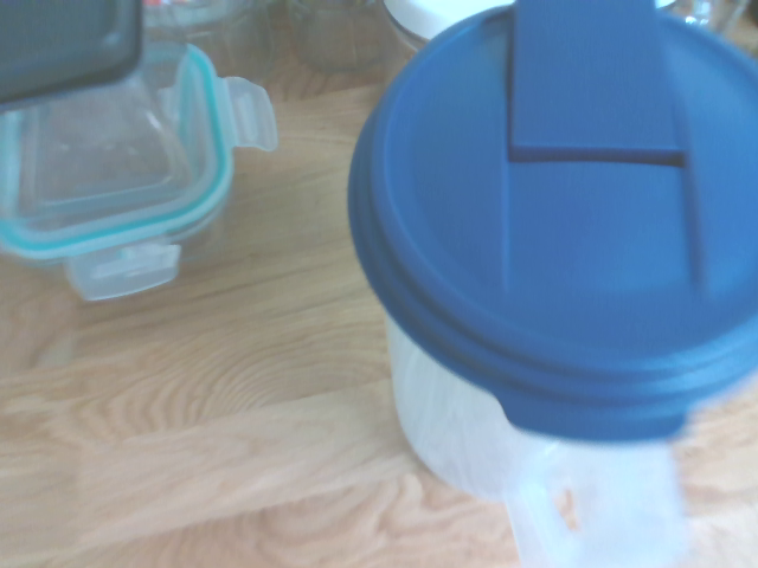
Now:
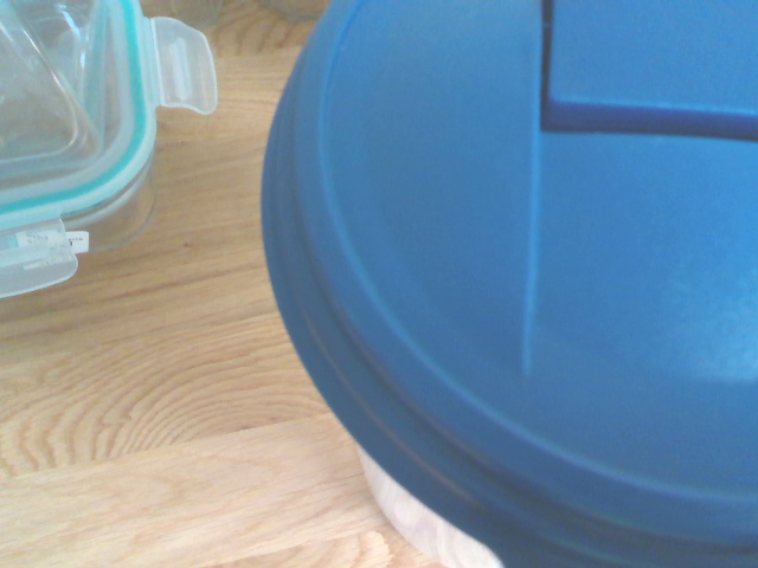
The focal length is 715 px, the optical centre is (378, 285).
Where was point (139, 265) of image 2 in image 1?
[214, 272]
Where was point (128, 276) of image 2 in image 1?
[206, 281]
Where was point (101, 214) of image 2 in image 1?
[193, 231]
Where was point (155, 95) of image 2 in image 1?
[231, 138]
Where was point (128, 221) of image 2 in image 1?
[206, 237]
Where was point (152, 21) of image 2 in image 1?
[224, 81]
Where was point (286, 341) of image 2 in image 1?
[333, 329]
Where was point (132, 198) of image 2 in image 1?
[213, 217]
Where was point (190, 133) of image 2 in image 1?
[249, 166]
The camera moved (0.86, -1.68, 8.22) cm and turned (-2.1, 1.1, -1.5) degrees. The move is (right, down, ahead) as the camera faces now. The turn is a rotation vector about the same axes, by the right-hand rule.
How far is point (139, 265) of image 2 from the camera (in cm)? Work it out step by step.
In image 1: (214, 272)
Lens distortion: small
Without the rotation = (214, 272) rotated by (2.1, -1.1, 1.5) degrees = (200, 241)
Shift in x = 200 - 139 = 61 px
Pixels from centre = 200 - 378 = -178 px
Depth = (focal length · move right - pixels from centre · move ahead) / shift = (715 · 0.86 - (-178) · 8.22) / 61 = (614.9 - (-1463.16)) / 61 = 2078.06 / 61 = 34.1 cm
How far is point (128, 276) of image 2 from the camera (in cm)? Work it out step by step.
In image 1: (206, 281)
Lens distortion: small
Without the rotation = (206, 281) rotated by (2.1, -1.1, 1.5) degrees = (192, 250)
Shift in x = 192 - 128 = 64 px
Pixels from centre = 192 - 378 = -186 px
Depth = (focal length · move right - pixels from centre · move ahead) / shift = (715 · 0.86 - (-186) · 8.22) / 64 = (614.9 - (-1528.92)) / 64 = 2143.82 / 64 = 33.5 cm
